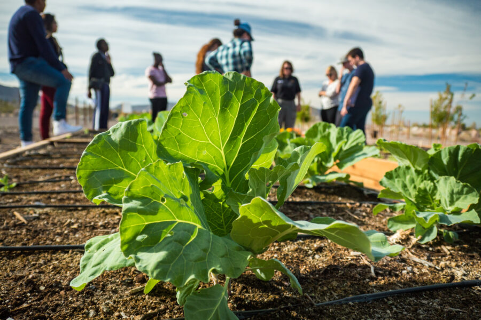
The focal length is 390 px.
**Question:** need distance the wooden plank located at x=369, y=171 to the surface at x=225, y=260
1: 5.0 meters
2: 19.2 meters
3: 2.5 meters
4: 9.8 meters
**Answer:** 3

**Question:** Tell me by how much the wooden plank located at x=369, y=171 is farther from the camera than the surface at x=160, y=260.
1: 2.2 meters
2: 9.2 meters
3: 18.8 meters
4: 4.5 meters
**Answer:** 1

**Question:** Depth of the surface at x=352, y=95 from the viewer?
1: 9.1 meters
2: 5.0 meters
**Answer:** 2

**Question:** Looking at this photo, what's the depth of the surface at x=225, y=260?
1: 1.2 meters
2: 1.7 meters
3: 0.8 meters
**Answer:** 2

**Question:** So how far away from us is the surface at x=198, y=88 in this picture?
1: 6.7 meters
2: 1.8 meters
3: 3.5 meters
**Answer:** 2

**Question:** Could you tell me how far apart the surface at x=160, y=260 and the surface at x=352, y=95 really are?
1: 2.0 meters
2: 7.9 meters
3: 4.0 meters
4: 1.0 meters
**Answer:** 3

